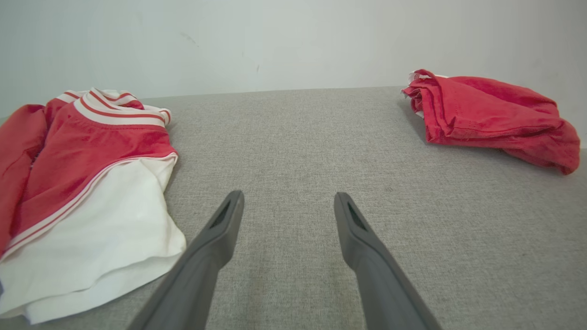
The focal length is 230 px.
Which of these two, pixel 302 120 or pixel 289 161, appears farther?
pixel 302 120

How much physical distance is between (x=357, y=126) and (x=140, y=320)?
26.9 cm

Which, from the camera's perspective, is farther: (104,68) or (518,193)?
(104,68)

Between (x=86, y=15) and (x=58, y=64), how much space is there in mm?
179

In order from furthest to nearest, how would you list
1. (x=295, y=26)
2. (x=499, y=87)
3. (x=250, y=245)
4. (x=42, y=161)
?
(x=295, y=26)
(x=499, y=87)
(x=42, y=161)
(x=250, y=245)

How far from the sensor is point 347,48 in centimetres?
58.1

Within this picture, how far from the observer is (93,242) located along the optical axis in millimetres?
162

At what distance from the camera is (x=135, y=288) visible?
0.145 m

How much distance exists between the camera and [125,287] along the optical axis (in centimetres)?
14.3

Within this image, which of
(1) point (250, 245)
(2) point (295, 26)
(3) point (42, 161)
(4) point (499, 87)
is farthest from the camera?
(2) point (295, 26)

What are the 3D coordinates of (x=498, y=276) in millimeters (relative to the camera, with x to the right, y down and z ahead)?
(134, 73, 147)

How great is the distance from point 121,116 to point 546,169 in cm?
43.8

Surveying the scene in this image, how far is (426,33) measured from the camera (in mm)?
562

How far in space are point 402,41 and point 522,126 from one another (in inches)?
18.26

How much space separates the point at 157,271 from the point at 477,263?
8.47 inches

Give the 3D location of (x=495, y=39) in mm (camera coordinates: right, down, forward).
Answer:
(515, -320, 570)

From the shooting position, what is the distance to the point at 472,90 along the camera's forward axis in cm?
25.2

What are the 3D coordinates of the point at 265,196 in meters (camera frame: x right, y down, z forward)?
(-0.024, 0.026, 0.196)

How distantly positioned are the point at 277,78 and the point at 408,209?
53.0 cm

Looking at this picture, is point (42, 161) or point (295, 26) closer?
point (42, 161)

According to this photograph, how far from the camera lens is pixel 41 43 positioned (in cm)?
56.4

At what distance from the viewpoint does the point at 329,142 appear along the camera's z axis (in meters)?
0.254

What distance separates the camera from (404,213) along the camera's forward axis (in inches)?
7.18
